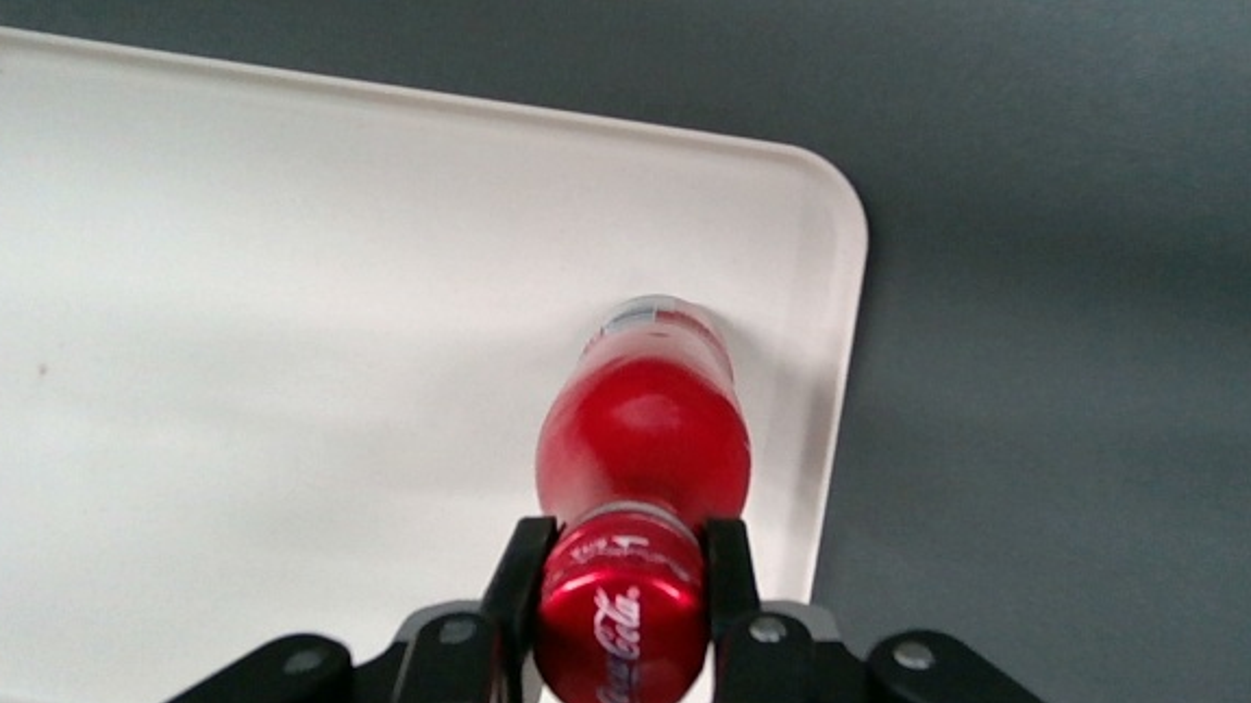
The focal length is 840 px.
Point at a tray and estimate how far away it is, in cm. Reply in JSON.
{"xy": [283, 310], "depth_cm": 32.5}
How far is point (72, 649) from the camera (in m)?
0.328
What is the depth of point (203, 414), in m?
0.326
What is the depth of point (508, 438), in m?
0.322
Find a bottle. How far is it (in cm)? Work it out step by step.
Position in the image: (642, 440)
Endpoints: (542, 508), (740, 510)
Apparent size = √((740 − 542)² + (510 − 508)²) = 198 px
Real size ≈ 3.9 cm
Distance from the camera = focal length × real size ÷ apparent size = 840 × 3.9 ÷ 198 = 16.5 cm
